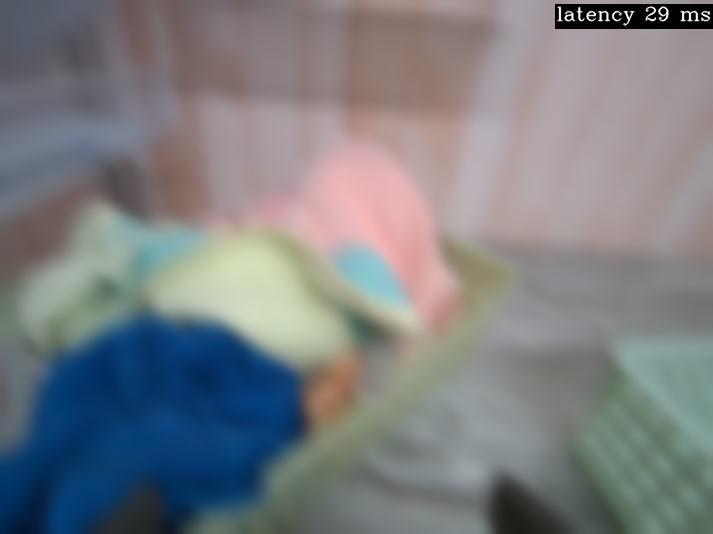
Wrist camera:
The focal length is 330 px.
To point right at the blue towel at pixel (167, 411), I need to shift 5.6 centimeters to the left and 0.1 centimeters up.
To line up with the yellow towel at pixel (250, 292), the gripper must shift left.
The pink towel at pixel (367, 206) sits 16.0 centimeters from the gripper's fingertips.
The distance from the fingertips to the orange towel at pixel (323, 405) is 6.2 centimeters.
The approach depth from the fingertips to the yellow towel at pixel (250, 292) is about 9.4 centimeters.
